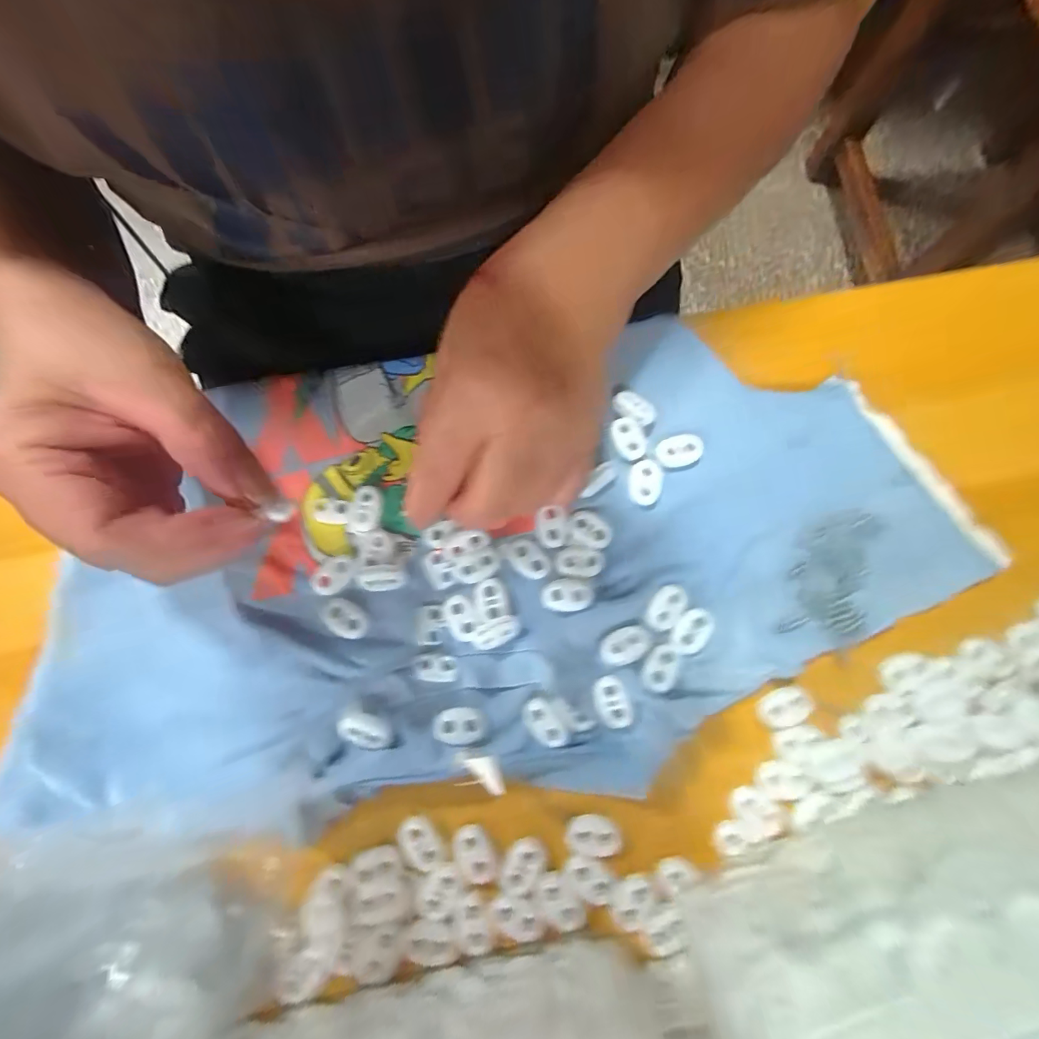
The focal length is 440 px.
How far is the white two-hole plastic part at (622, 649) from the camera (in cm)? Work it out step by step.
Endpoints: (599, 647), (651, 646)
Actual span: about 2.4 cm
Apparent span = sqrt((651 - 599)^2 + (647 - 646)^2) = 52 px
Depth = focal length * actual span / apparent span = 440 * 2.4 / 52 = 20.3 cm
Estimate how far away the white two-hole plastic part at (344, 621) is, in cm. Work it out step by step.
Endpoints: (320, 618), (367, 618)
Actual span: about 2.2 cm
Apparent span = 367 - 320 = 47 px
Depth = focal length * actual span / apparent span = 440 * 2.2 / 47 = 20.6 cm
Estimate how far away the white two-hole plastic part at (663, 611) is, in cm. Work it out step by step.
Endpoints: (682, 588), (650, 628)
Actual span: about 2.4 cm
Apparent span = sqrt((682 - 650)^2 + (628 - 588)^2) = 51 px
Depth = focal length * actual span / apparent span = 440 * 2.4 / 51 = 20.7 cm
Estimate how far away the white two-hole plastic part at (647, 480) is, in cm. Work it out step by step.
Endpoints: (646, 458), (646, 507)
Actual span: about 2.4 cm
Apparent span = 507 - 458 = 49 px
Depth = focal length * actual span / apparent span = 440 * 2.4 / 49 = 21.6 cm
